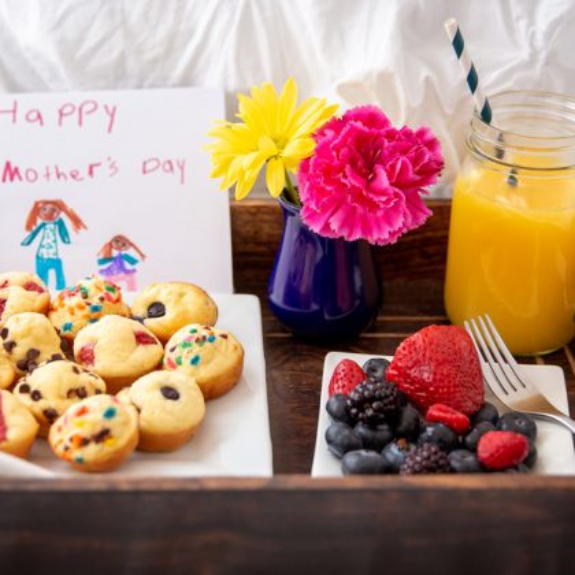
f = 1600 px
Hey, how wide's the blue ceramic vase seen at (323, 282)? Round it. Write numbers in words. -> Six centimetres
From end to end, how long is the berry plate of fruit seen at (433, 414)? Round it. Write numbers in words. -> Twelve centimetres
